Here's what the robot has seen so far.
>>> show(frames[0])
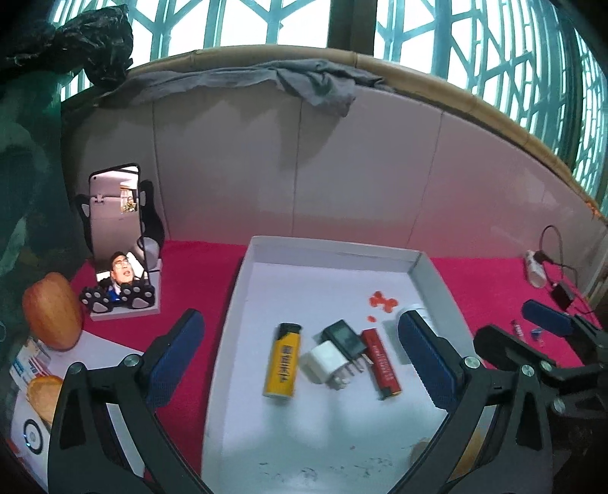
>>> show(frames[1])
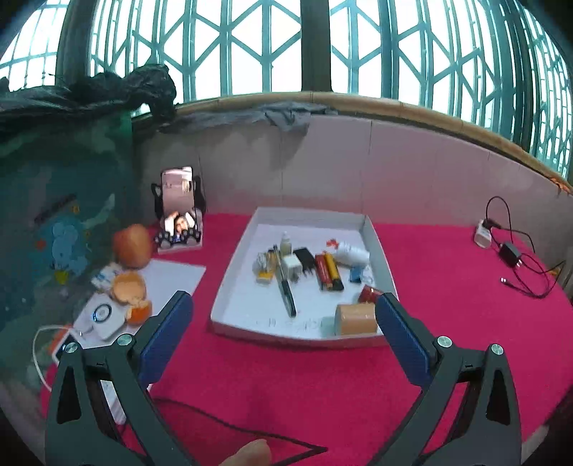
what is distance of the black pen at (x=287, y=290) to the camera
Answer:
33.2 centimeters.
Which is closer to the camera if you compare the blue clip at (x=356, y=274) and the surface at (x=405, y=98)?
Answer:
The blue clip at (x=356, y=274).
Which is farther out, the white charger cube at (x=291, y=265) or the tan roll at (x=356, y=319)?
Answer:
The white charger cube.
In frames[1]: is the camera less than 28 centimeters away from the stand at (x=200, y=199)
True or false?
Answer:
False.
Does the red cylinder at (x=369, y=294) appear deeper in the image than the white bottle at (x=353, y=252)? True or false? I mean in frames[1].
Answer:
False.
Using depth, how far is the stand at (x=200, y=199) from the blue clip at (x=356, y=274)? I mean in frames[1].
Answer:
36.8 centimeters.
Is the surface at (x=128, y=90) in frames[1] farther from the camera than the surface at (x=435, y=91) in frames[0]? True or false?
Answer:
True.
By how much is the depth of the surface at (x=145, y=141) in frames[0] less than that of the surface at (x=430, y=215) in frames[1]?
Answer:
25.6 centimeters.
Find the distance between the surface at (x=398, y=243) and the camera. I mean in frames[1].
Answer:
45.4 centimeters.
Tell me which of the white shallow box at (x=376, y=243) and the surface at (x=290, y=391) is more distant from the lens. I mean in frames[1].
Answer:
The white shallow box at (x=376, y=243).
